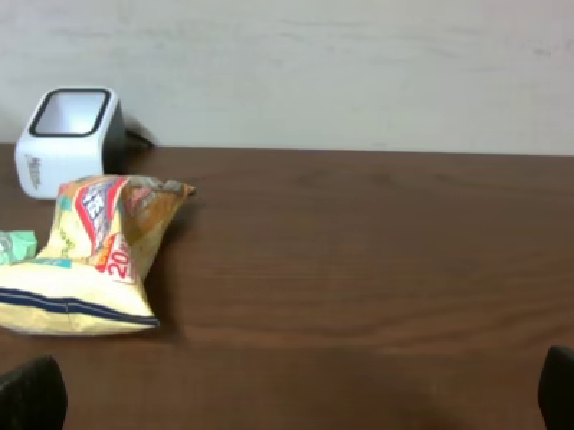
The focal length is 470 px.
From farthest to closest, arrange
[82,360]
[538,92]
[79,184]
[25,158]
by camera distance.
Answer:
[538,92] → [25,158] → [79,184] → [82,360]

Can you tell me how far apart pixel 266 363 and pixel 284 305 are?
0.06 metres

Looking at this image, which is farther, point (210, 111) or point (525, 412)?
point (210, 111)

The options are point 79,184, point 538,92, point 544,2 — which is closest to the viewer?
point 79,184

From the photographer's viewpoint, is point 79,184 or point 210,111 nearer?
point 79,184

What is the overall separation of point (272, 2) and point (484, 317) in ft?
1.32

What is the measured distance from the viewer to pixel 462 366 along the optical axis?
0.30m

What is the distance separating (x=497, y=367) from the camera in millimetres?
303

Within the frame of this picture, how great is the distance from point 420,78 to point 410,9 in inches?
3.16

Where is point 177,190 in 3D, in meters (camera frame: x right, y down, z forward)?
(-0.100, -0.022, 0.429)

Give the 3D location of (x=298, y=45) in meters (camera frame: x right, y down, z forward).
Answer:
(0.014, -0.200, 0.555)

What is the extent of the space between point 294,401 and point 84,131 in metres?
0.36

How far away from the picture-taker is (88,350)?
12.38 inches

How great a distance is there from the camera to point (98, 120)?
49.6 cm

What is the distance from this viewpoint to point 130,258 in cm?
30.3

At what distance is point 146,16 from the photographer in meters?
0.54

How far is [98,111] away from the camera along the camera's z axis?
1.658 ft

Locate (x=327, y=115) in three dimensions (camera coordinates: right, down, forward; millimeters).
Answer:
(51, -126, 597)

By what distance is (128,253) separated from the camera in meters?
0.30

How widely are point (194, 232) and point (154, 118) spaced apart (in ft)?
0.76

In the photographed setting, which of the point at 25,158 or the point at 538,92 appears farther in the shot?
the point at 538,92

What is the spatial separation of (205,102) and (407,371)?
1.386 feet

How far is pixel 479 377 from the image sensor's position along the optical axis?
11.64 inches
